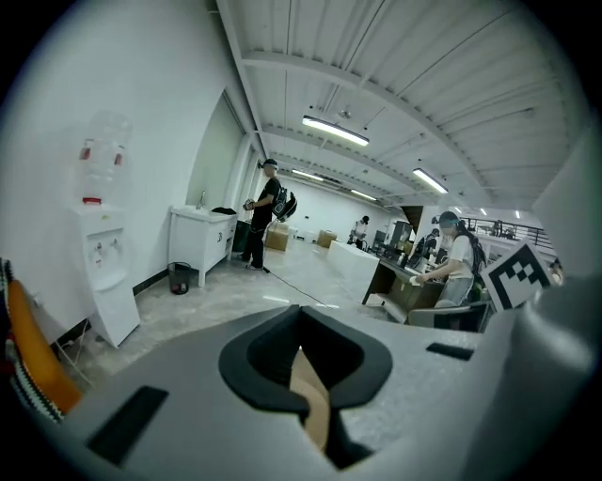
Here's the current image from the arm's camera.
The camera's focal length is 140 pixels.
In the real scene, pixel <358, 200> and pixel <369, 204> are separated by 0.43 metres, point to point.
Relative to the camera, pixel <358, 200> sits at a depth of 4.72 metres.
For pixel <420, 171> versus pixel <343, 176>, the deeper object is pixel <343, 176>.
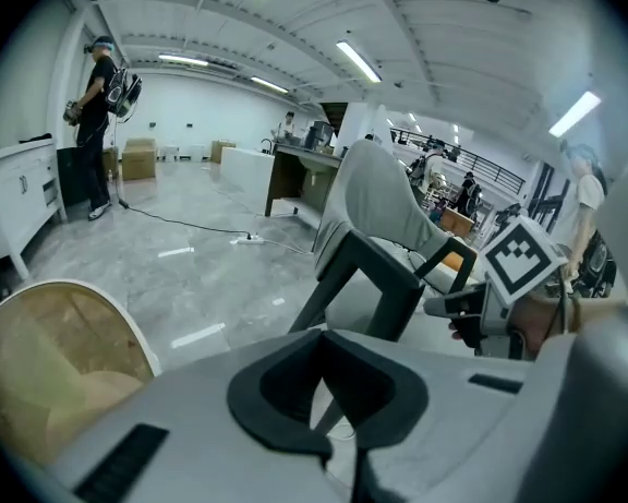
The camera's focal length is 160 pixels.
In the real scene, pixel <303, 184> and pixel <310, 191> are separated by 0.17 metres, point to point.
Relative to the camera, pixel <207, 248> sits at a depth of 1.06 metres.
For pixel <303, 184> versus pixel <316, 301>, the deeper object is pixel <303, 184>.
